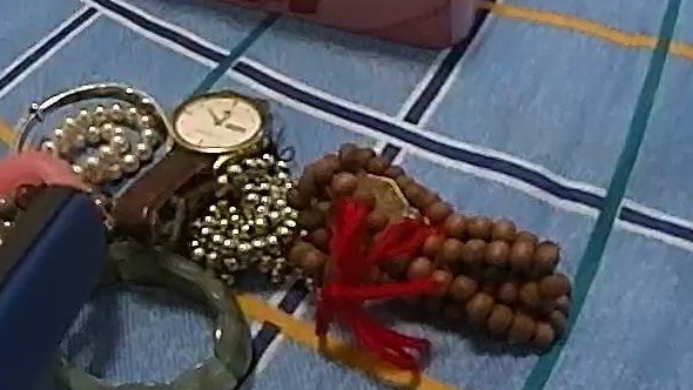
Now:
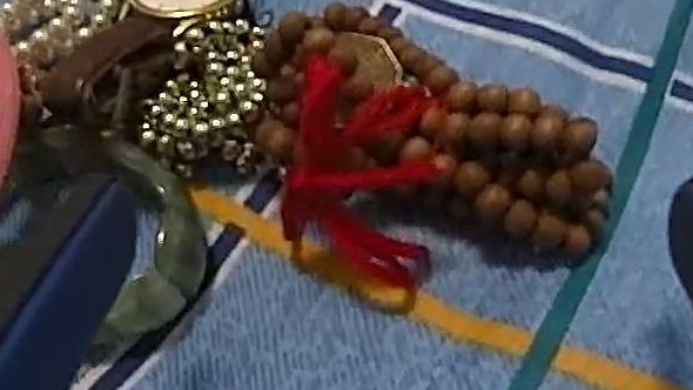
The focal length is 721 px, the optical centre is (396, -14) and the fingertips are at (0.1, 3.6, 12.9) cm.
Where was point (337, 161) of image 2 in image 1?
[361, 277]
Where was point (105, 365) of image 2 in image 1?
out of view
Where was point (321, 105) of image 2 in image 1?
[352, 237]
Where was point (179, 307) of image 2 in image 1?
[231, 387]
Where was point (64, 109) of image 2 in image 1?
[130, 232]
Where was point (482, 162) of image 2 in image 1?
[471, 276]
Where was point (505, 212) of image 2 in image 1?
[489, 313]
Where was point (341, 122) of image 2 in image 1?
[364, 247]
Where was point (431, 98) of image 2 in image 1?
[431, 226]
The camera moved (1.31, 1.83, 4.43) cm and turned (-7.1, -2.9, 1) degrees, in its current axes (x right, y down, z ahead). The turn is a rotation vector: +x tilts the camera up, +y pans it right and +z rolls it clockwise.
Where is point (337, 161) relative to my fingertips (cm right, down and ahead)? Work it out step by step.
Match in image 1: (361, 277)
Lens distortion: large, but it has little effect on this depth
With the camera's turn undone = (361, 277) rotated by (7.1, 2.9, -1) degrees = (402, 178)
Parallax in x = 402 - 337 = 65 px
Pixels from centre = 402 - 396 = 6 px
Depth = (focal length * move right - pixels from centre * move ahead) / parallax = (721 * 1.31 - 6 * 4.43) / 65 = (944.51 - 26.58) / 65 = 917.93 / 65 = 14.1 cm
Right of the camera = (x - centre x) * depth / focal length = (337 - 396) * 14.1 / 721 = -1.2 cm
Down from the camera = (y - centre y) * depth / focal length = (161 - (-14)) * 14.1 / 721 = 3.4 cm
Offset = (right, down, depth) - fingertips = (-1.2, 3.4, 14.1) - (0.1, 3.6, 12.9) = (-1.3, -0.2, 1.2) cm
Between the fingers? maybe
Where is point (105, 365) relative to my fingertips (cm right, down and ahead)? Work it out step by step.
Match in image 1: out of view, so can't triangulate
Depth by eye ~ 13.1 cm
Right of the camera ~ -6.3 cm
Down from the camera ~ 8.2 cm
Offset = (right, down, depth) - fingertips = (-6.3, 8.2, 13.1) - (0.1, 3.6, 12.9) = (-6.4, 4.6, 0.2) cm
Between the fingers? no
